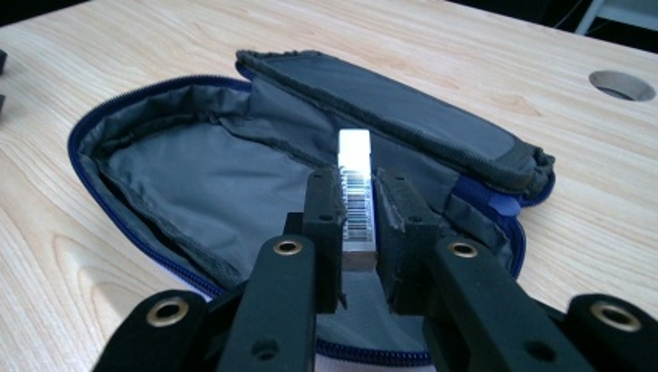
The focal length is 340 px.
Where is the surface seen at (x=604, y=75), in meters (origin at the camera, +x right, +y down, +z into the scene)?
(0.255, -0.102, 0.309)

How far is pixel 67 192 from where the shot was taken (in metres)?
0.206

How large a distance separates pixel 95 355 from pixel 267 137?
0.488 ft

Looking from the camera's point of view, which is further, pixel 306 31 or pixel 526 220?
pixel 306 31

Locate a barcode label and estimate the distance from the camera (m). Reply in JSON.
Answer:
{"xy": [356, 189], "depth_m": 0.101}

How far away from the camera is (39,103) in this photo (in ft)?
0.873

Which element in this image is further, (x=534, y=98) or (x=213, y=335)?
(x=534, y=98)

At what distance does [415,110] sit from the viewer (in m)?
0.205

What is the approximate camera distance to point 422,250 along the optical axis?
2.97 inches

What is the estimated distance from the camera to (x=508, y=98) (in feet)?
0.913

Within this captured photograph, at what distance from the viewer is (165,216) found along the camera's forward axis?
0.175 meters

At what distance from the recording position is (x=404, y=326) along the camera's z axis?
0.502 feet

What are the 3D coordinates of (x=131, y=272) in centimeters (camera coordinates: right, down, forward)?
(-10.0, 4.4, 17.1)

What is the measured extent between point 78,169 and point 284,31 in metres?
0.260

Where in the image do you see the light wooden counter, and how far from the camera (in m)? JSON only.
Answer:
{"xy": [117, 47], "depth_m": 0.326}

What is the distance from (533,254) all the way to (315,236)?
6.18 inches

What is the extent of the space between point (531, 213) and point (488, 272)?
16.4 cm

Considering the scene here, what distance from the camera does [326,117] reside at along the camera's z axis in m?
0.204
